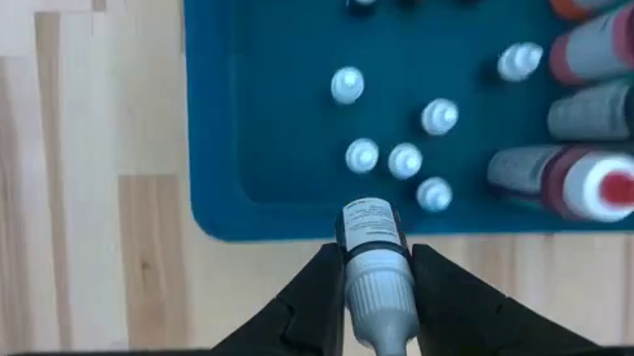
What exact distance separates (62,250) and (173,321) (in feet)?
0.280

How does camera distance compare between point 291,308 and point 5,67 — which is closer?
point 291,308

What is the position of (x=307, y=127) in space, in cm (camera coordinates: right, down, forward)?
(-0.5, -3.3, 27.0)

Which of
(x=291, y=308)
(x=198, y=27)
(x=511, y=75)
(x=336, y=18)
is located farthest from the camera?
(x=336, y=18)

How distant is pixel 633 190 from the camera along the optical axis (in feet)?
0.545

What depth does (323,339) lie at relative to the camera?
0.203ft

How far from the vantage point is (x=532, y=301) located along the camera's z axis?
0.275 meters

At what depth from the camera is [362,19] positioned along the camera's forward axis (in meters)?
0.264

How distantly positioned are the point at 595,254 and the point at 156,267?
294 mm

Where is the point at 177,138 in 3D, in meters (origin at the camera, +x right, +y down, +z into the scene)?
(-0.088, -0.025, 0.271)

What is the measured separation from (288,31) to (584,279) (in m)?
0.256

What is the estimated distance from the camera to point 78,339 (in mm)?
281

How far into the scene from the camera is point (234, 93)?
0.880 feet

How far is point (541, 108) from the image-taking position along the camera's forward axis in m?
0.266

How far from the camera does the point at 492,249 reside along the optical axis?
0.273 m

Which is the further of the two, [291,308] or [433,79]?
[433,79]

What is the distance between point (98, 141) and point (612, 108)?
0.977 feet

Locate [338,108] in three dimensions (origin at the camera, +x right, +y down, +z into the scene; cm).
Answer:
(1.4, -4.4, 26.9)

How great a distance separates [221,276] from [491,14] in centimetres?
24.1

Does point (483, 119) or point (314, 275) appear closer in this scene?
point (314, 275)

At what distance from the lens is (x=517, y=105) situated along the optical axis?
0.267 meters

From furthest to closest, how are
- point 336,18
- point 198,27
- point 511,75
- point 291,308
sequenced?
point 336,18, point 511,75, point 198,27, point 291,308

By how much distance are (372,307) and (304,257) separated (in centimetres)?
18.7
